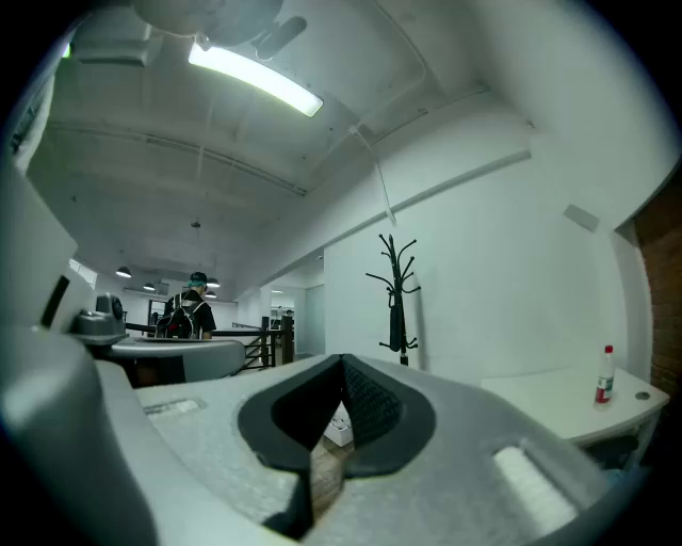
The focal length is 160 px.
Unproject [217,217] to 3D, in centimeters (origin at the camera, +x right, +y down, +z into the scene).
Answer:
(-337.1, -151.3, 362.4)

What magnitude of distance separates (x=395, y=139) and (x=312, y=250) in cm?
180.2

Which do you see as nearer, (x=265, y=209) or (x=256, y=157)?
(x=256, y=157)

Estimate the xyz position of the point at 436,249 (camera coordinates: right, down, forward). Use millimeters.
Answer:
(722, -179, 1118)

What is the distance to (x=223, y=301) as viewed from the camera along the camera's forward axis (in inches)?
251.55

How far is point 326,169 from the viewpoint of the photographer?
240.7 centimetres

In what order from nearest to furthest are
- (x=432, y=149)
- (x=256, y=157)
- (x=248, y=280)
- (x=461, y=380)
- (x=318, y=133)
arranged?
(x=461, y=380)
(x=432, y=149)
(x=318, y=133)
(x=256, y=157)
(x=248, y=280)

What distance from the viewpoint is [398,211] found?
1428 mm

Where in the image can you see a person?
(192, 310)

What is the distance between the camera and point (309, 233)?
2.510 metres

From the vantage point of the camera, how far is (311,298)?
18.846 ft

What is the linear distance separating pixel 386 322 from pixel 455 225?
0.956m

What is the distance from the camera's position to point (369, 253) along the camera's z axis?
1.611m

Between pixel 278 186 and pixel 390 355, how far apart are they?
311.2 cm

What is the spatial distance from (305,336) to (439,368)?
5321 millimetres

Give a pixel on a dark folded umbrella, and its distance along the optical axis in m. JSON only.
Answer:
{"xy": [396, 325], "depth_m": 0.874}

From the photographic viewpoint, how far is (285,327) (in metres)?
2.792

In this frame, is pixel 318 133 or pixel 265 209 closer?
pixel 318 133

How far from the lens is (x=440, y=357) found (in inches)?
37.37
